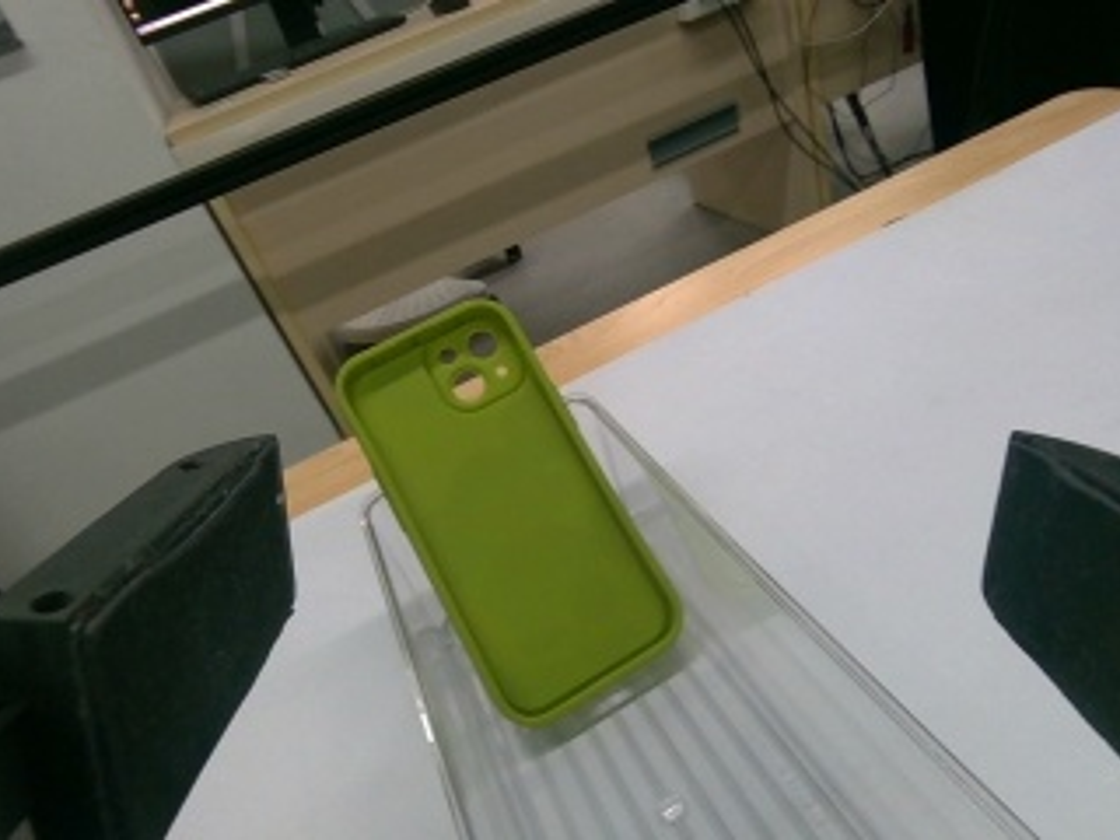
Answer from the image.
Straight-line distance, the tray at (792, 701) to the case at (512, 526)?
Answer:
114 millimeters
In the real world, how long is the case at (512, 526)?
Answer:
155 millimeters
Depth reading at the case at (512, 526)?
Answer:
286 millimeters
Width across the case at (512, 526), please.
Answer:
75 millimeters
